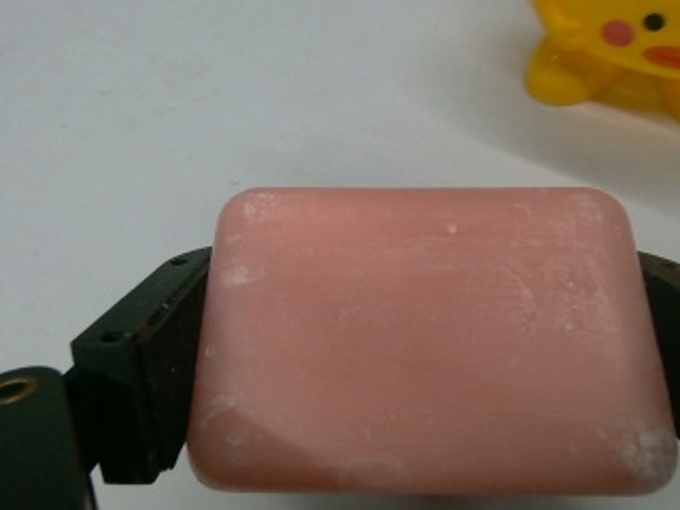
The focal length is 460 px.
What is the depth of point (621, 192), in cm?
16.1
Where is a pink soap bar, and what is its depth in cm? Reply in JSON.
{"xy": [430, 362], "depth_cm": 7.1}
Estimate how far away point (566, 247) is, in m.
0.077
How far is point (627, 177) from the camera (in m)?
0.164
